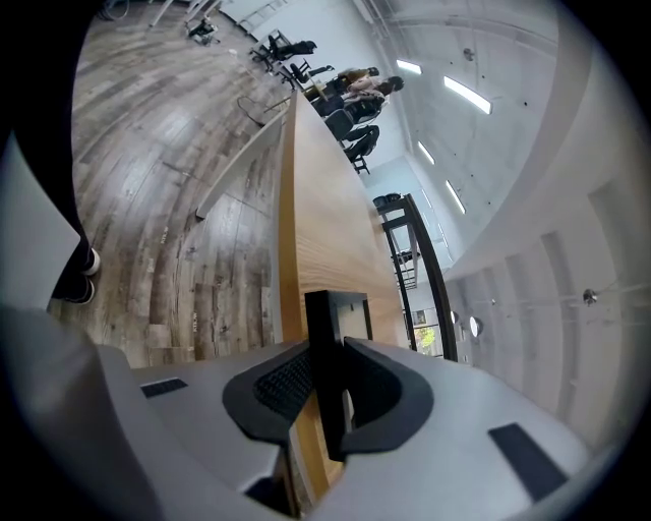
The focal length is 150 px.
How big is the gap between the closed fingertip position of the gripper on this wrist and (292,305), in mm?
35

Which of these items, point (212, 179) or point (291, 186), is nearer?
point (291, 186)

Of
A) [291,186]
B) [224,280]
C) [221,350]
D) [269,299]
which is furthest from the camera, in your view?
[269,299]

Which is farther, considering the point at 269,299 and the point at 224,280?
the point at 269,299

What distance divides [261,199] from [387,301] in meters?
1.094

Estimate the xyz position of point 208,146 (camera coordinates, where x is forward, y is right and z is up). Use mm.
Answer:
(700, -784, 751)

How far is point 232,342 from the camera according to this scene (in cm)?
62.8

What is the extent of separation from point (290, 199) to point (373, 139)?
2.609 metres

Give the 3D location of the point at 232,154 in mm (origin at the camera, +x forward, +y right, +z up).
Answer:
(878, -705, 787)

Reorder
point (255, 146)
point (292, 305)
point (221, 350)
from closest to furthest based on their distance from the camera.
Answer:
point (292, 305)
point (255, 146)
point (221, 350)

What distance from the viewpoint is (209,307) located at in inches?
22.97

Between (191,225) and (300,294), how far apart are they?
0.816 meters

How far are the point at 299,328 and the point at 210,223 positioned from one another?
85.8cm

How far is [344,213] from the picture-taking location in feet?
1.013

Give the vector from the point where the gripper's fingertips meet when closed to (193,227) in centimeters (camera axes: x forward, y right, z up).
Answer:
(49.1, -65.1, 22.1)

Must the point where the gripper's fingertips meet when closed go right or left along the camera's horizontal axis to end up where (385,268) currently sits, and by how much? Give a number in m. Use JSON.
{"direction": "right", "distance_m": 0.225}

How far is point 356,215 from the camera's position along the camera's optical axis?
1.312 ft

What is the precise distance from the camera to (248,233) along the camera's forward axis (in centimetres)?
89.8

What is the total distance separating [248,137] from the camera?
3.466 ft

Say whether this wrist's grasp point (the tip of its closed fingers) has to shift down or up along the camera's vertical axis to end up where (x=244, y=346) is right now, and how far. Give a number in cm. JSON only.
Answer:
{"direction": "down", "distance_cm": 38.4}

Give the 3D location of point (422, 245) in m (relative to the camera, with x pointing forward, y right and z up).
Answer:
(0.889, 0.592, 0.103)

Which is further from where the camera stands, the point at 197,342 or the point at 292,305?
the point at 197,342

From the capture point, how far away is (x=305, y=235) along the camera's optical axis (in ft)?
0.523

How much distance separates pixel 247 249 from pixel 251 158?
54.3 centimetres

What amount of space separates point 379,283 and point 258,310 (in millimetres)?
714

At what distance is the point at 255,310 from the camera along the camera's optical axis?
805 millimetres

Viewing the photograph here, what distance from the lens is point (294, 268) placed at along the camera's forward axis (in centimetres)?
13.4
